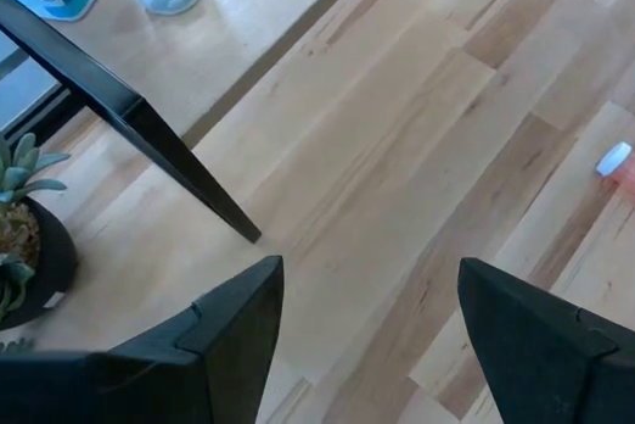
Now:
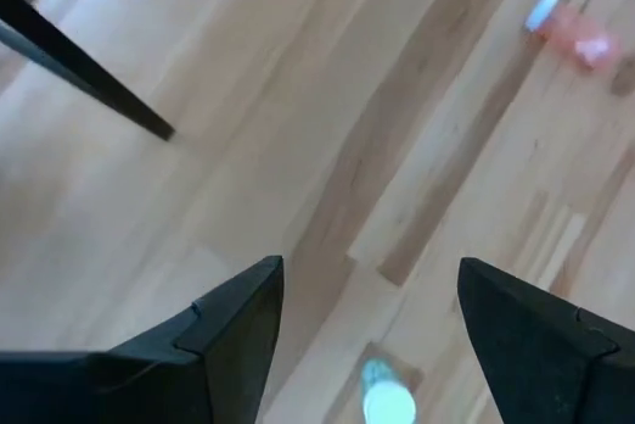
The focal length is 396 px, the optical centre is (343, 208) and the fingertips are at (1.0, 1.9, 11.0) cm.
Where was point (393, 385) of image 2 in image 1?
out of view
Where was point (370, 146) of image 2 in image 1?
[441, 268]
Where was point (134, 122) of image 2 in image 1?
[228, 223]
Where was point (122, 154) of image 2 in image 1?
[212, 250]
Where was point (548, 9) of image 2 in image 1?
[619, 157]
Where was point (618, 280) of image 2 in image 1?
out of view
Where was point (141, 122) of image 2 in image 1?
[234, 224]
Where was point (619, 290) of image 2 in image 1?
out of view
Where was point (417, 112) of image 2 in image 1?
[489, 240]
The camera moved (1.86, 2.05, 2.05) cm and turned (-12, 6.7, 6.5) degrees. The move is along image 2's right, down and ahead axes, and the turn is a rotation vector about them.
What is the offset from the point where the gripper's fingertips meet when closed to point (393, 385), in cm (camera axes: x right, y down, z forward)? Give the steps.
Same point in image 1: out of view, so can't triangulate
Estimated depth ≈ 20.3 cm
Right of the camera = (x - centre x) * depth / focal length = (393 - 343) * 20.3 / 396 = 2.6 cm
Down from the camera = (y - centre y) * depth / focal length = (385 - 208) * 20.3 / 396 = 9.1 cm
From the fingertips = (right, down, depth) - fingertips = (2.6, 9.1, 20.3) - (1.0, 1.9, 11.0) = (1.6, 7.2, 9.3) cm
Between the fingers? no
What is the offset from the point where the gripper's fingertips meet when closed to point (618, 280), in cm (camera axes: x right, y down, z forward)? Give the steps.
Same point in image 1: out of view, so can't triangulate
Estimated depth ≈ 27.3 cm
Right of the camera ≈ 19.2 cm
Down from the camera ≈ 5.0 cm
From the fingertips = (right, down, depth) - fingertips = (19.2, 5.0, 27.3) - (1.0, 1.9, 11.0) = (18.2, 3.1, 16.3) cm
Between the fingers? no
